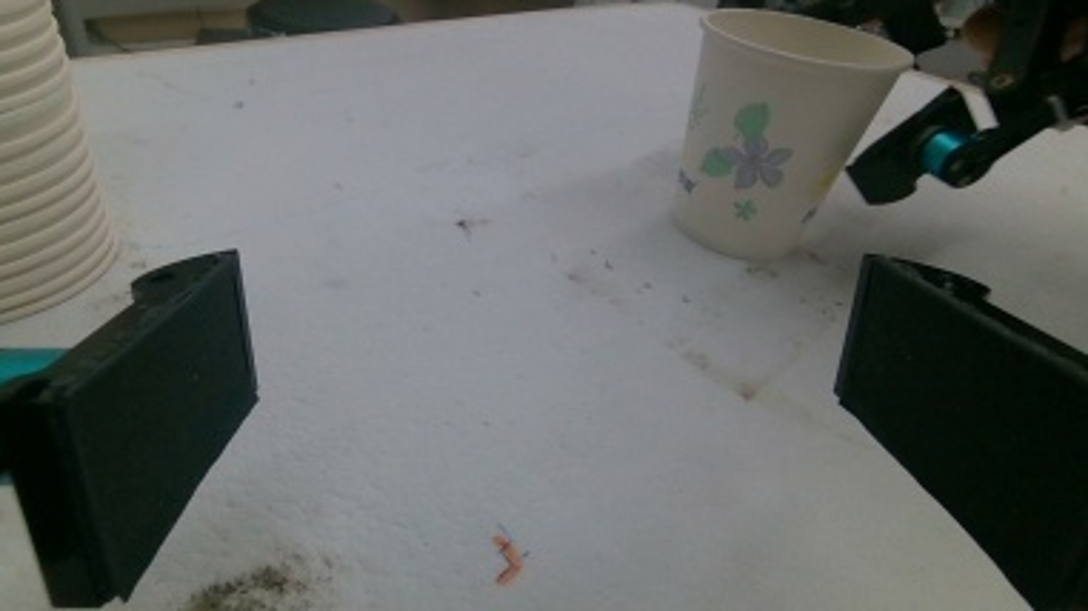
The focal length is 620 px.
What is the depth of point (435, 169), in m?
0.284
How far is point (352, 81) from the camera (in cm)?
36.8
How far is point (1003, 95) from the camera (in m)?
0.194
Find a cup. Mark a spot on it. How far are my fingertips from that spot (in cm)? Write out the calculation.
Where the fingertips would meet: at (541, 309), depth ≈ 11.4 cm
Cup: at (798, 75), depth ≈ 20.0 cm
Forward = object depth − fingertip depth = 20.0 − 11.4 = 8.6 cm
Right of the fingertips ≈ 9.1 cm
Down from the fingertips ≈ -7.0 cm
Total distance = √(forward² + right² + down²) = √(8.6² + 9.1² + (-7.0)²) = 14.3 cm
